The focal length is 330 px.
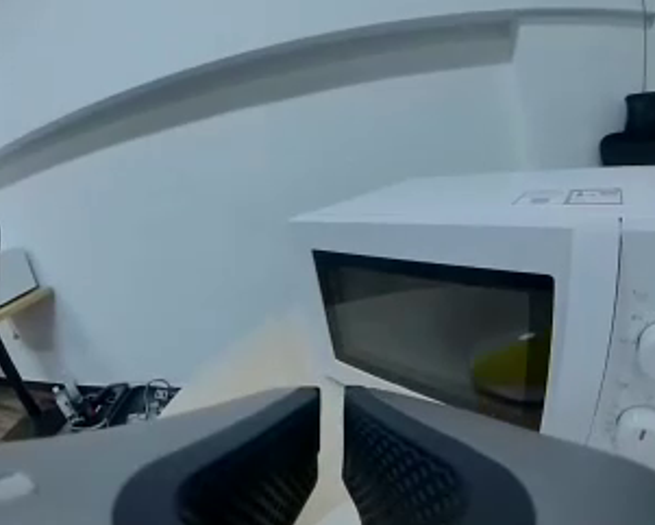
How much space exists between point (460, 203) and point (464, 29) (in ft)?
3.654

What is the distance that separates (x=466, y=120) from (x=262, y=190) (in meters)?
0.837

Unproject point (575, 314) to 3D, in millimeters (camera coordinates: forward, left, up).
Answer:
(198, -173, -40)

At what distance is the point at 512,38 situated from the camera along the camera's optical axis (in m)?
0.962

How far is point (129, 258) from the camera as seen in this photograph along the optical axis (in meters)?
1.430

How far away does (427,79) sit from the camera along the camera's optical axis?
3.525 ft

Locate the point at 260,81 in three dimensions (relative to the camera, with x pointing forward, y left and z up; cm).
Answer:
(113.4, 26.2, 68.6)

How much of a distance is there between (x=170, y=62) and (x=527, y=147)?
136.3cm

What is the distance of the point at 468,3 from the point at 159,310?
1804 millimetres

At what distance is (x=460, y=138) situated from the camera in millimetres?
1131

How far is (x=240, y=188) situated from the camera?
4.177ft

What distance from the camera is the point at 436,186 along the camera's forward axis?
47.8 centimetres

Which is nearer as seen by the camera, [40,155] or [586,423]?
[586,423]

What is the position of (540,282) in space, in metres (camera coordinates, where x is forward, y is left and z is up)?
(0.218, -0.157, -0.017)

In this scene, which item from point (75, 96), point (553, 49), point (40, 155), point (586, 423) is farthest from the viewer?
point (40, 155)

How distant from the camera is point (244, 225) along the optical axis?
132.1 cm

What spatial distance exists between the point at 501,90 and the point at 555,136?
26.8 centimetres

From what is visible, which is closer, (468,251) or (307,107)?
(468,251)

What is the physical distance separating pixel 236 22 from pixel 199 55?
17.2 cm

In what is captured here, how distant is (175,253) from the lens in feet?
4.580

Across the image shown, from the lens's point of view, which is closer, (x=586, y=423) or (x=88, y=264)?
(x=586, y=423)

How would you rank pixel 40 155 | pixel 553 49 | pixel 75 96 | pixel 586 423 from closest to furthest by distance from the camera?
pixel 586 423, pixel 553 49, pixel 75 96, pixel 40 155

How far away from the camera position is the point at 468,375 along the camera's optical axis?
30.4 cm
